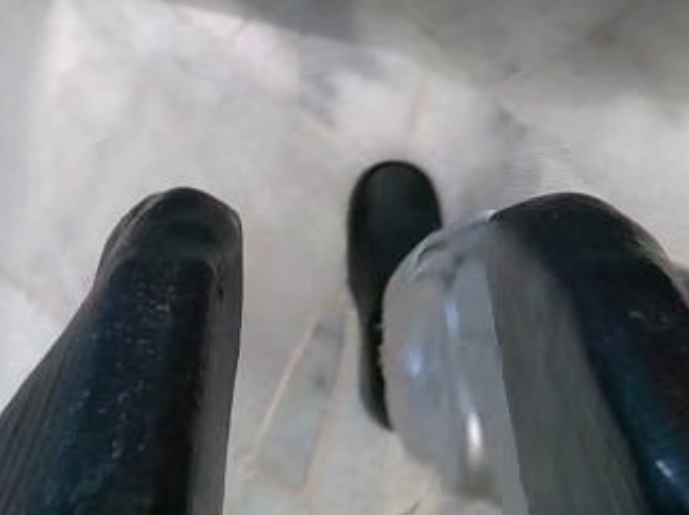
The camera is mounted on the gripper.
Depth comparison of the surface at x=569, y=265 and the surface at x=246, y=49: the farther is the surface at x=246, y=49.
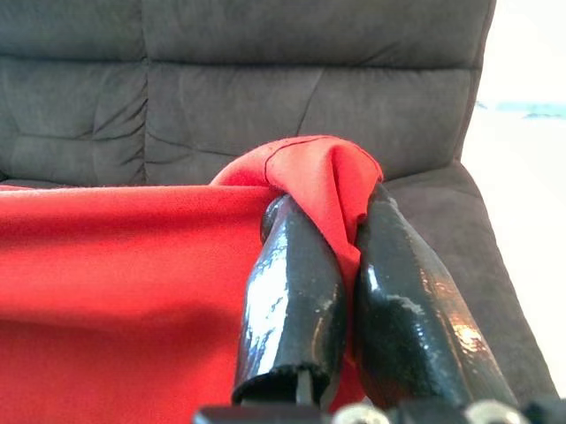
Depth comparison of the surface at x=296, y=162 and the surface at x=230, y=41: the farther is the surface at x=230, y=41.
